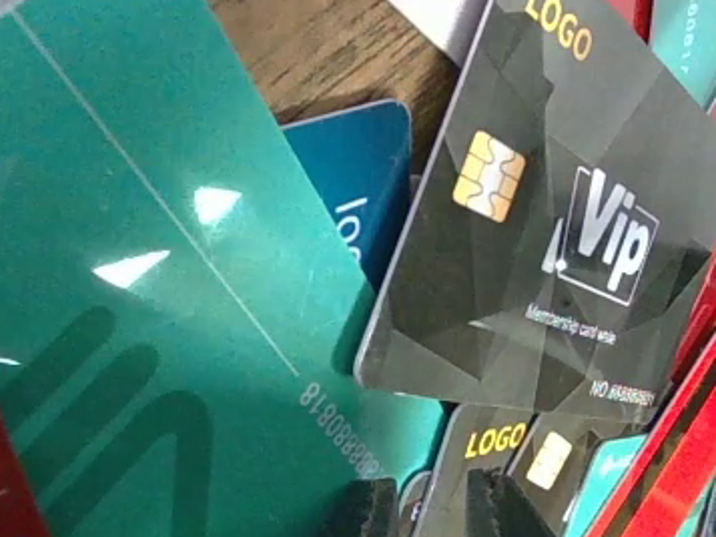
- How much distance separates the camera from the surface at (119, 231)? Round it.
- 6 cm
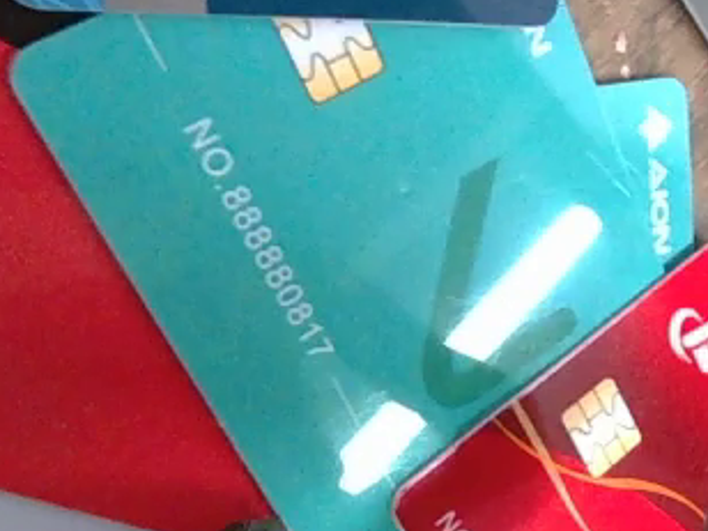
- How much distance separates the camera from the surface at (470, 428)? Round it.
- 10 cm
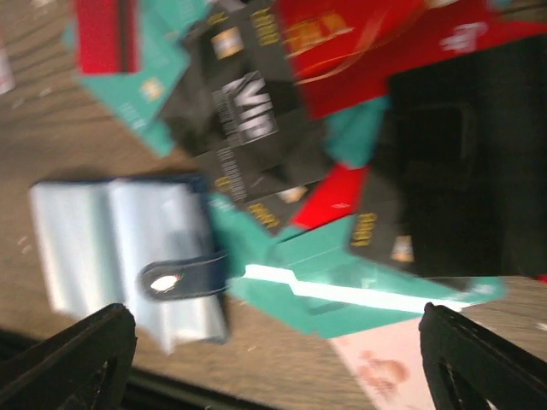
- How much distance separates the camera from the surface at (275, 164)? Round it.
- 16 cm
